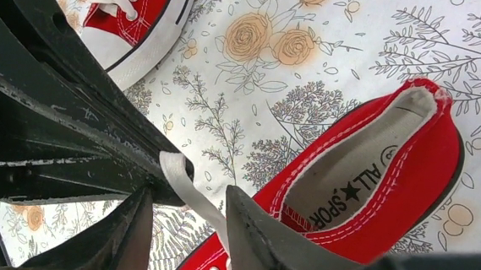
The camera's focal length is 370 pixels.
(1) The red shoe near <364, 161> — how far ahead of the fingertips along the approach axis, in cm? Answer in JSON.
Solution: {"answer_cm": 1.8}
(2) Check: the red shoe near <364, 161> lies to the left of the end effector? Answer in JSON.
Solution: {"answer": false}
